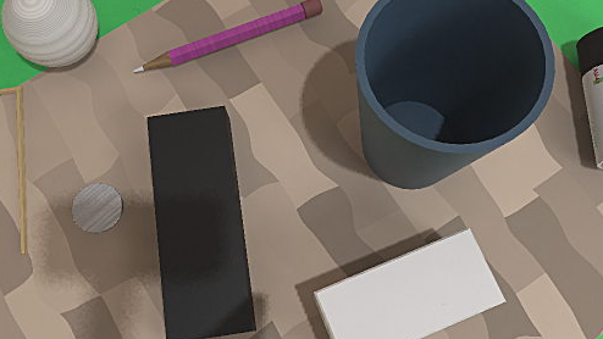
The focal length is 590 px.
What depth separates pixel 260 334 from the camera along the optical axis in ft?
0.867

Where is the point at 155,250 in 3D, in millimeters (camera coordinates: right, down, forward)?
(-68, 38, 275)

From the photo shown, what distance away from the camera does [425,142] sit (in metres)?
0.189

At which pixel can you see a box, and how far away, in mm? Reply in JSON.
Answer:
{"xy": [409, 296], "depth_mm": 227}

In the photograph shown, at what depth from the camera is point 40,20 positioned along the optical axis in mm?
262

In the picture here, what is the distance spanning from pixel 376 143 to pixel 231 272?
8.5cm

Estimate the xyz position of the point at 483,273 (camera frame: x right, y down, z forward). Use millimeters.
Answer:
(71, 40, 229)

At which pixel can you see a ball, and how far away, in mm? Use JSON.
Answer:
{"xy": [49, 21], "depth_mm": 263}

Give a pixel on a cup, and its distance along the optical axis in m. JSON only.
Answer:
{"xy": [447, 76], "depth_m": 0.259}

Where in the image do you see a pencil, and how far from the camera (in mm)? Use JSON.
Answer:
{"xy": [236, 34], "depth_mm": 294}

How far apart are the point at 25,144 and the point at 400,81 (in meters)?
0.185

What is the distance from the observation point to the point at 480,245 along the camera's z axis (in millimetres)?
273

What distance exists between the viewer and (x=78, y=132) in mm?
291

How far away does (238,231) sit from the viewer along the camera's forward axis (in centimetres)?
25.8

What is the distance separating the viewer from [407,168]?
231 mm

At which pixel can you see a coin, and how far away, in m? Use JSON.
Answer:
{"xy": [97, 207], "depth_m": 0.278}

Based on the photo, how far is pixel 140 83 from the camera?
0.297 meters

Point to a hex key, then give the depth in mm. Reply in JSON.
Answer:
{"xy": [21, 153], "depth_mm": 286}

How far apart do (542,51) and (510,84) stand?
25mm

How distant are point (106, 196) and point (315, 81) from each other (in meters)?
0.116

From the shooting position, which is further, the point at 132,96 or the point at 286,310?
the point at 132,96
